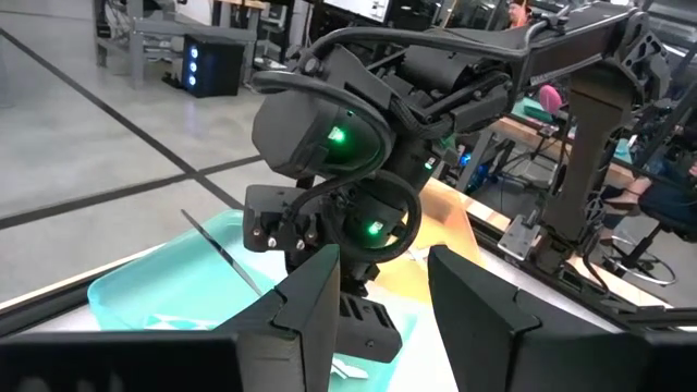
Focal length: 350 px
How far apart, point to point, are point (139, 184) and point (679, 212)? Answer in meters.
=> approx. 2.83m
How far apart, point to point, are point (611, 249) and point (563, 267)? Answer in meters.
=> approx. 2.13m
How far apart, point to point, are point (359, 96) and point (37, 280)? Answer in meters.
=> approx. 1.63m
Would you say point (679, 212) or point (563, 267) is farther from the camera?
=> point (679, 212)
Point (37, 280) closer than 0.8m to the lens? Yes or no?
=> no
What is the distance between the camera and point (611, 249)? Answer in meters.
=> approx. 2.27m
